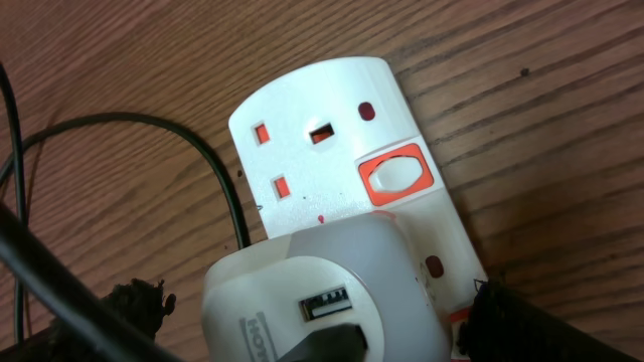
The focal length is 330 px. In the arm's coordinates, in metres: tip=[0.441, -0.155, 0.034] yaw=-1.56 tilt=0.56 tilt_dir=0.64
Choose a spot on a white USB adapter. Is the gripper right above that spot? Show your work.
White USB adapter: at (332, 293)
Spot straight below the gripper: (318, 299)
Offset right in the picture ≈ 0.010 m
Offset up in the picture ≈ 0.008 m
Picture right, in the arm's axes = (cos(yaw), sin(yaw)) = (cos(-1.56), sin(-1.56)) = (0.011, -1.000)
Picture up, in the arm's axes = (-sin(yaw), cos(yaw)) = (1.000, 0.011)
Move = offset right × picture right + offset up × picture up = 0.010 × (0.011, -1.000) + 0.008 × (1.000, 0.011) = (0.008, -0.010) m
Goal = tip + move = (0.441, -0.155) + (0.008, -0.010) = (0.449, -0.165) m
Distance to move = √(0.008² + (-0.010)²) = 0.013 m
Lined up (within 0.02 m)? 0.013 < 0.02, so yes
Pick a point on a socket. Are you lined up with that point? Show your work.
Socket: at (322, 151)
Spot straight below the gripper: (318, 299)
Offset right in the picture ≈ -0.006 m
Offset up in the picture ≈ 0.045 m
Picture right, in the arm's axes = (cos(yaw), sin(yaw)) = (cos(-1.56), sin(-1.56)) = (0.011, -1.000)
Picture up, in the arm's axes = (-sin(yaw), cos(yaw)) = (1.000, 0.011)
Move = offset right × picture right + offset up × picture up = -0.006 × (0.011, -1.000) + 0.045 × (1.000, 0.011) = (0.045, 0.006) m
Goal = tip + move = (0.441, -0.155) + (0.045, 0.006) = (0.486, -0.149) m
Distance to move = √(0.045² + 0.006²) = 0.045 m
Lined up (within 0.02 m)? 0.045 ≥ 0.02, so no
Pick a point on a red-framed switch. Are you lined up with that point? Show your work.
Red-framed switch: at (394, 175)
Spot straight below the gripper: (318, 299)
Offset right in the picture ≈ 0.019 m
Offset up in the picture ≈ 0.036 m
Picture right, in the arm's axes = (cos(yaw), sin(yaw)) = (cos(-1.56), sin(-1.56)) = (0.011, -1.000)
Picture up, in the arm's axes = (-sin(yaw), cos(yaw)) = (1.000, 0.011)
Move = offset right × picture right + offset up × picture up = 0.019 × (0.011, -1.000) + 0.036 × (1.000, 0.011) = (0.036, -0.019) m
Goal = tip + move = (0.441, -0.155) + (0.036, -0.019) = (0.477, -0.174) m
Distance to move = √(0.036² + (-0.019)²) = 0.041 m
Lined up (within 0.02 m)? 0.041 ≥ 0.02, so no
